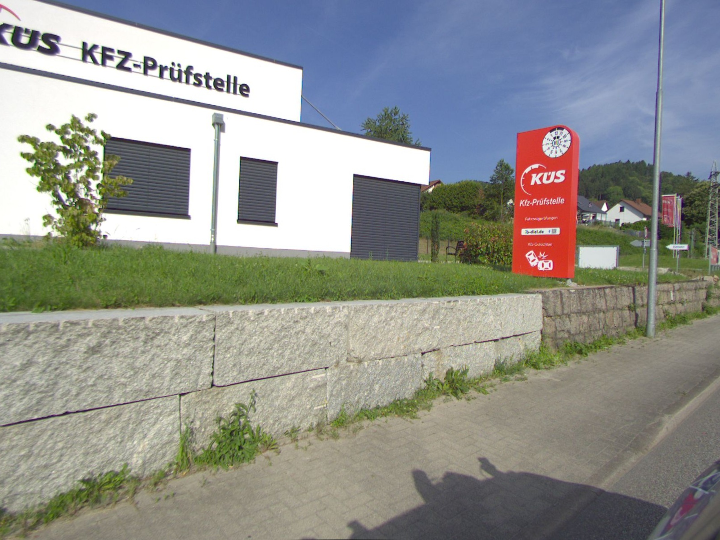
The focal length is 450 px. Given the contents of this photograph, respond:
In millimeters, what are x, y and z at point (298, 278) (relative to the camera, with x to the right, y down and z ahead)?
(-667, 86, 4790)

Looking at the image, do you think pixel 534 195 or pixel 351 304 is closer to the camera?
pixel 351 304

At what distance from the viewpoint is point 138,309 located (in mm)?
2985

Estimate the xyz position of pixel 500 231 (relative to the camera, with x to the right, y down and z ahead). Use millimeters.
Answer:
(4414, -1151, 14190)

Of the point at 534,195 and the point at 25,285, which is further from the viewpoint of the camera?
the point at 534,195

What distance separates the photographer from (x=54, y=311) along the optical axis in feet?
9.05

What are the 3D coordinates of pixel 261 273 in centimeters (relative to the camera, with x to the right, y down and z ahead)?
(-102, 4, 456)

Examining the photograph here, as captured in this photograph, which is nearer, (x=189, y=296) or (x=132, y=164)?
(x=189, y=296)

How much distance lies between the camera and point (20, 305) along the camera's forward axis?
2.75m

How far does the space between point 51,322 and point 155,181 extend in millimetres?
7721

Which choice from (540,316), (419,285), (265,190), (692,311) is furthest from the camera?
(692,311)

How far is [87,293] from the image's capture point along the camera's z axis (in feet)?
10.0

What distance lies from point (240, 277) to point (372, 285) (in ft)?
4.72

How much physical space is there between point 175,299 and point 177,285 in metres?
0.27

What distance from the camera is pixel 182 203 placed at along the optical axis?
380 inches

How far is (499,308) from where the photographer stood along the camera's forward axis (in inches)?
226

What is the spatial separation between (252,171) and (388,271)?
5639mm

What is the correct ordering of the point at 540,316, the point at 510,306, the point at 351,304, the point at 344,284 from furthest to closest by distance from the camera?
the point at 540,316
the point at 510,306
the point at 344,284
the point at 351,304

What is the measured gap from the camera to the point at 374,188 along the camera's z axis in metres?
12.1

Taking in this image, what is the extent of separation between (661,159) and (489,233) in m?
5.45

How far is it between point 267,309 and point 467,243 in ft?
36.6

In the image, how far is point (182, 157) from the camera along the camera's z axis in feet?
31.7

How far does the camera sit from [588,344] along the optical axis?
7307 mm
